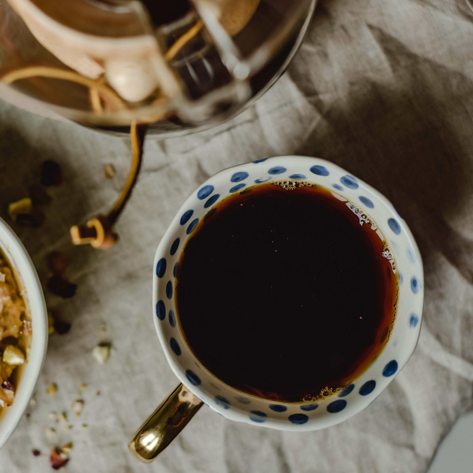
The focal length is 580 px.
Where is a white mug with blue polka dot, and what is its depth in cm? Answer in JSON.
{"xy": [264, 407], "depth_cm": 19.4}
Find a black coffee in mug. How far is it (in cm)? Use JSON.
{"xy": [286, 291], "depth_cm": 20.9}
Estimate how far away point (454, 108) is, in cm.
22.7
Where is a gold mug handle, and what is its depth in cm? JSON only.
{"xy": [164, 425], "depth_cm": 19.2}
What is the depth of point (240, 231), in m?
0.208
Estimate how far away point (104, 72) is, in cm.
15.7
